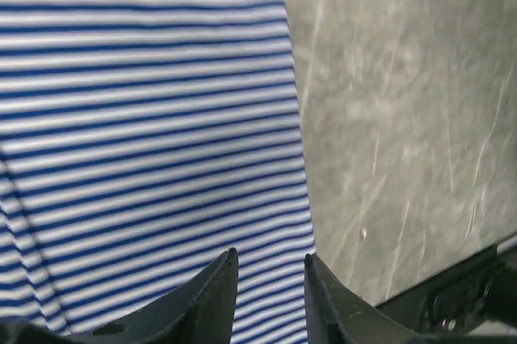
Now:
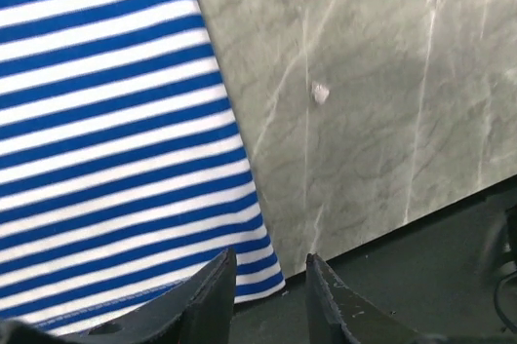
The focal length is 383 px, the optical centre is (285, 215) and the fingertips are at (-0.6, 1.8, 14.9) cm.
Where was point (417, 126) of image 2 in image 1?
[397, 251]
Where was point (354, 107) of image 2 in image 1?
[375, 241]
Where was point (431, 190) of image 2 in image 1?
[399, 282]
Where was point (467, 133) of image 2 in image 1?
[415, 254]
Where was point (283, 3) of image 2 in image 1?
[356, 194]
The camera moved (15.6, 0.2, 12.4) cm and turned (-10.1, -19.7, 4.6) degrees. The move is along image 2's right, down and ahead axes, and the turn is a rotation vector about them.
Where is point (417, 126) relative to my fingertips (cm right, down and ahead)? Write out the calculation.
Match in image 1: (397, 251)
Lens distortion: small
Without the rotation = (397, 251) rotated by (10.1, 19.7, -4.6) degrees = (564, 166)
Disparity in x = 564 - 417 = 147 px
Pixels from centre = 564 - 285 = 279 px
Depth = (focal length * move right - pixels from centre * move ahead) / disparity = (383 * 15.6 - 279 * 12.4) / 147 = (5974.8 - 3459.6) / 147 = 2515.2 / 147 = 17.1 cm
Right of the camera = (x - centre x) * depth / focal length = (417 - 285) * 17.1 / 383 = 5.9 cm
Down from the camera = (y - centre y) * depth / focal length = (126 - 215) * 17.1 / 383 = -4.0 cm
From the fingertips = (right, down, depth) - fingertips = (5.9, -4.0, 17.1) - (-0.6, 1.8, 14.9) = (6.5, -5.8, 2.2) cm
Would the fingertips close on that exact spot? no
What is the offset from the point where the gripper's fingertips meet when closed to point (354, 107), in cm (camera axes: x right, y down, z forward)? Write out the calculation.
Match in image 1: (375, 241)
Lens distortion: small
Without the rotation = (375, 241) rotated by (10.1, 19.7, -4.6) degrees = (534, 157)
Disparity in x = 534 - 354 = 180 px
Pixels from centre = 534 - 285 = 249 px
Depth = (focal length * move right - pixels from centre * move ahead) / disparity = (383 * 15.6 - 249 * 12.4) / 180 = (5974.8 - 3087.6) / 180 = 2887.2 / 180 = 16.0 cm
Right of the camera = (x - centre x) * depth / focal length = (354 - 285) * 16.0 / 383 = 2.9 cm
Down from the camera = (y - centre y) * depth / focal length = (107 - 215) * 16.0 / 383 = -4.5 cm
From the fingertips = (right, down, depth) - fingertips = (2.9, -4.5, 16.0) - (-0.6, 1.8, 14.9) = (3.5, -6.3, 1.1) cm
Would the fingertips close on that exact spot? no
